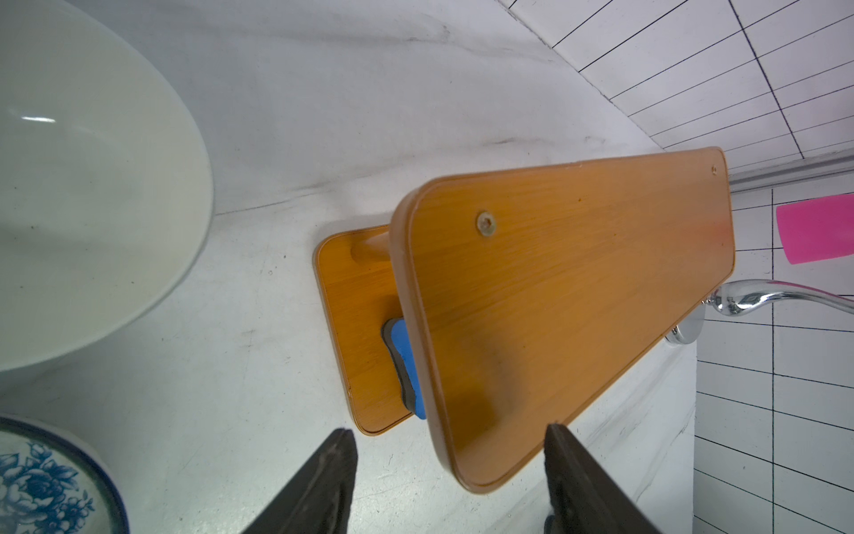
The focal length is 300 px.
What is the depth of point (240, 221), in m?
0.179
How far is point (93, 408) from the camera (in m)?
0.145
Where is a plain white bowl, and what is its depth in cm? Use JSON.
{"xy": [91, 184], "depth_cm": 14.3}
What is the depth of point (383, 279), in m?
0.221
